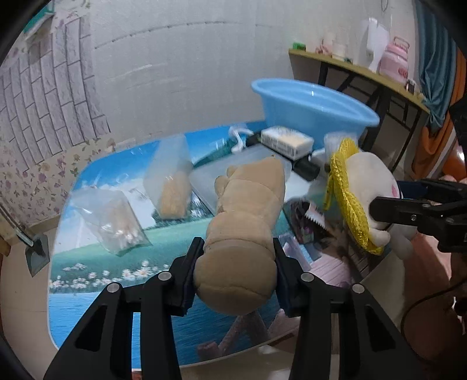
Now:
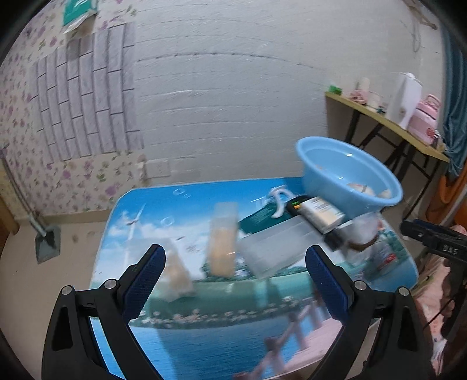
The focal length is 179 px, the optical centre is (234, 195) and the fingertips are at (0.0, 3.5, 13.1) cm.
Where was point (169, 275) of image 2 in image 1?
[116, 225]
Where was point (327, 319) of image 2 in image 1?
[316, 259]
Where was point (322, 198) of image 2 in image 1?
[285, 126]
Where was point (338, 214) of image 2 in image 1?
[306, 138]
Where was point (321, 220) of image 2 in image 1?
[286, 144]
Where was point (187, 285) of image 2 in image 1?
[134, 233]
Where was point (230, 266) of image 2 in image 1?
[180, 204]
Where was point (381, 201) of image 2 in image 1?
[352, 117]
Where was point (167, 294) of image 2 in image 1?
[113, 247]
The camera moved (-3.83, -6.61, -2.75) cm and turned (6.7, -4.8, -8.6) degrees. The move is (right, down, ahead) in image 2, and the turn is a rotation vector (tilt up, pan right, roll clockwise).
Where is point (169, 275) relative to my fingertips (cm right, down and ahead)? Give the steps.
Same point in image 1: (116, 225)
Lens distortion: too large to triangulate
Depth ~ 19.5 cm
Right of the camera ~ -8.0 cm
Down from the camera ~ 9.9 cm
From the fingertips = (right, down, depth) - fingertips = (-8.0, 9.9, 19.5) - (0.0, 3.5, 13.1) = (-8.0, 6.4, 6.4) cm
If I closed now, would that point be between the fingertips? no
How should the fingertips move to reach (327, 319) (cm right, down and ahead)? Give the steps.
Same point in image 1: (316, 259)
Lens distortion: too large to triangulate
Depth ~ 16.5 cm
Right of the camera ~ 11.9 cm
Down from the camera ~ 15.7 cm
From the fingertips = (right, down, depth) - fingertips = (11.9, 15.7, 16.5) - (0.0, 3.5, 13.1) = (11.9, 12.2, 3.4) cm
If I closed now, would that point be between the fingertips? no
